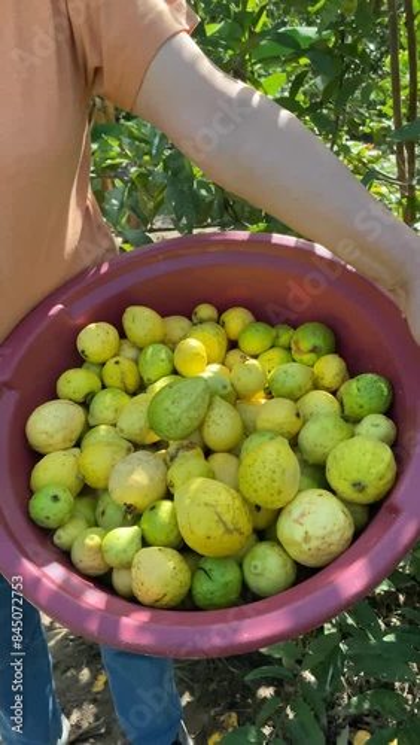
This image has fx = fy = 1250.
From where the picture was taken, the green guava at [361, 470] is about 1.239 meters away.
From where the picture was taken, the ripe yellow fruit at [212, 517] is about 1.226 meters away.
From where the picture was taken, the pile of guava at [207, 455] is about 1.415 meters away.
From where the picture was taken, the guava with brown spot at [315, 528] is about 1.214 meters away.
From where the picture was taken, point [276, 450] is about 1.260 meters away.
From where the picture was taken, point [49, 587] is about 1.183 meters away.
